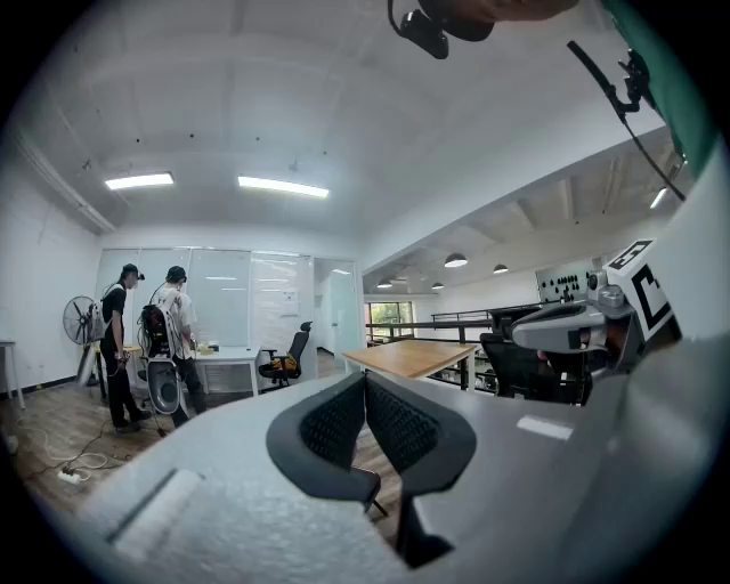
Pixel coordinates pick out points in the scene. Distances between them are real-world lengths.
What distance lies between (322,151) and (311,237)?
1664 mm

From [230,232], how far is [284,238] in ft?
3.37

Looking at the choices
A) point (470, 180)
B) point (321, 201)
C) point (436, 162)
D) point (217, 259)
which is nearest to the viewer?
point (470, 180)

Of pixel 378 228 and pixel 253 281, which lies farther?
pixel 378 228

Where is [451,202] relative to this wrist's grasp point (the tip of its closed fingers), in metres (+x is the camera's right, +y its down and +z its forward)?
(1.081, -1.115, 1.779)

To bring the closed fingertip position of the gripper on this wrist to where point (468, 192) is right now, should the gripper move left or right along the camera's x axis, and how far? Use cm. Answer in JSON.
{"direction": "right", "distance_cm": 120.8}

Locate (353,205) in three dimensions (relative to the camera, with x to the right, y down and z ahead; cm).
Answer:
(-25.3, -185.9, 369.9)

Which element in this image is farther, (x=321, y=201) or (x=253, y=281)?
(x=321, y=201)

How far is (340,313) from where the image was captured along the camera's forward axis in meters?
3.97

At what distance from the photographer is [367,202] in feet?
11.97

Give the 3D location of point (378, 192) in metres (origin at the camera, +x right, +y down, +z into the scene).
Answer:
(0.299, -2.031, 3.386)

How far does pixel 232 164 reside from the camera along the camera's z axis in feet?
6.89

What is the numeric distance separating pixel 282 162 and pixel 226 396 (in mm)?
3925

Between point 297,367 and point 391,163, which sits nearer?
point 297,367

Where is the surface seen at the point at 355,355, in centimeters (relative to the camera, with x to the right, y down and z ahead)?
(-9.3, 72.3, 173.7)

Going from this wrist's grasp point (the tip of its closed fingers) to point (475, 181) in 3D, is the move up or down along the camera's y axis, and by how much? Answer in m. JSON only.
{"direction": "up", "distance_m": 1.268}

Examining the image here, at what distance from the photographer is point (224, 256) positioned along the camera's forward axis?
2497 millimetres

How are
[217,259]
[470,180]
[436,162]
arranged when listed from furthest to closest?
[217,259]
[436,162]
[470,180]

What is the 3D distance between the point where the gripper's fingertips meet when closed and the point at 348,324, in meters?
3.78

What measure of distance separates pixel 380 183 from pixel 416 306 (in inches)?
168.55

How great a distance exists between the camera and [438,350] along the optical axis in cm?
156.4

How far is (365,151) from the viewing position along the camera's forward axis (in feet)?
8.00

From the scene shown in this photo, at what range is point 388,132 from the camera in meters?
2.12

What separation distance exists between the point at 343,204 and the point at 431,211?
7.117ft

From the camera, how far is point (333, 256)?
140.96 inches

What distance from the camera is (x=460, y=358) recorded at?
1.35 meters

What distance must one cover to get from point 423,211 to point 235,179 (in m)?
3.31
